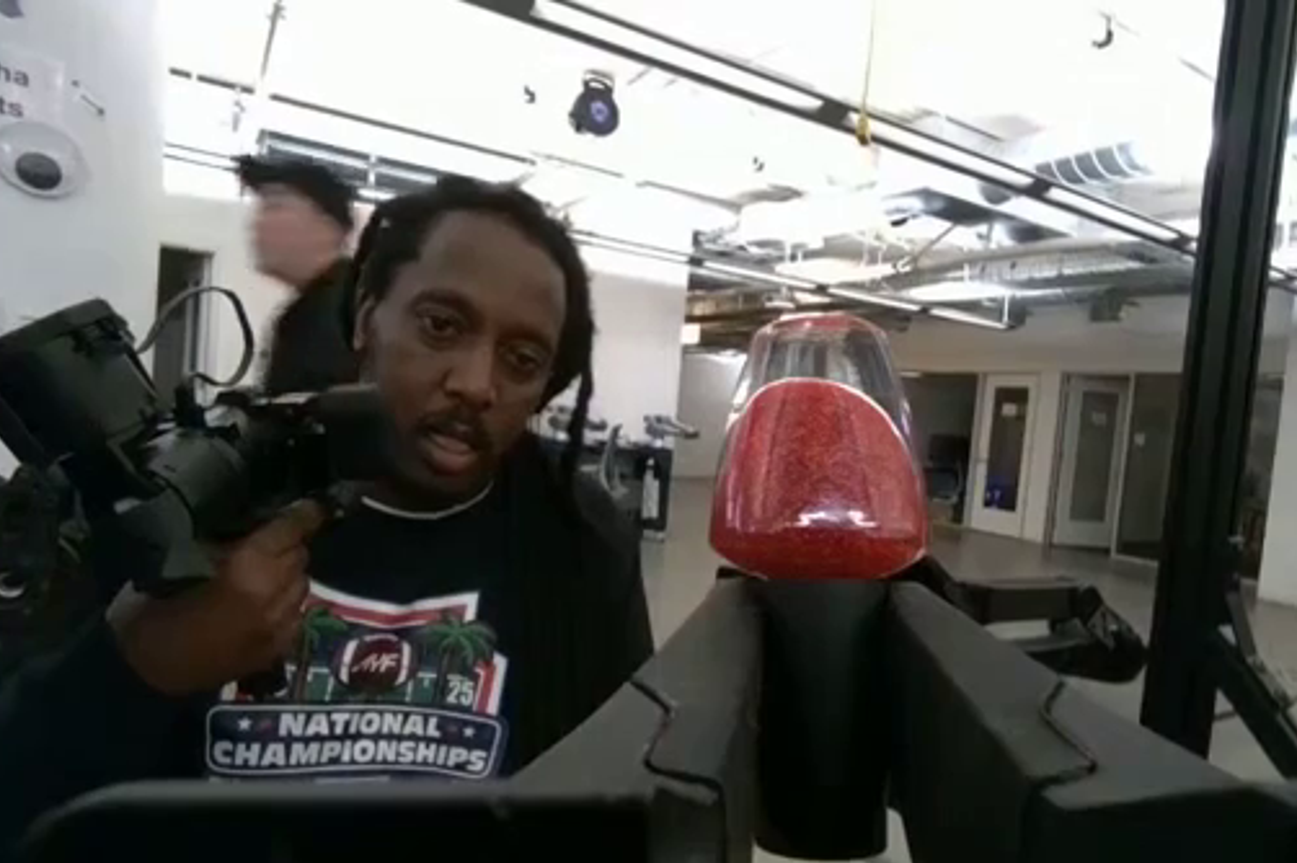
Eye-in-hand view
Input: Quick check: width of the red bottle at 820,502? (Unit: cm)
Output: ~2.1cm.
